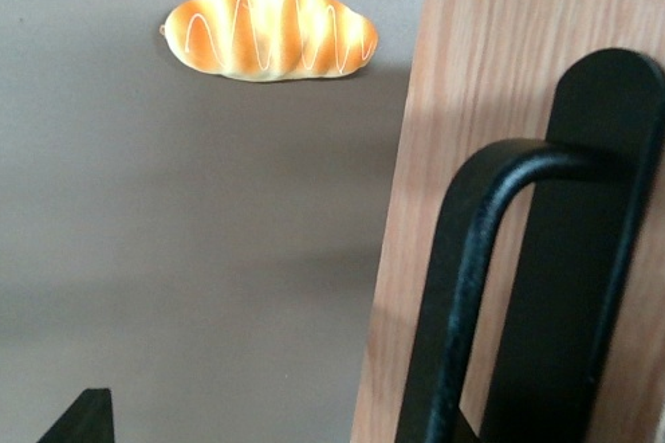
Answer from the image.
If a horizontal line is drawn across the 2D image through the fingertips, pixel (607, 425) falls below it.
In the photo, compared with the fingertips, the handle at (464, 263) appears higher.
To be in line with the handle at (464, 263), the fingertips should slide 4.4 cm to the right.
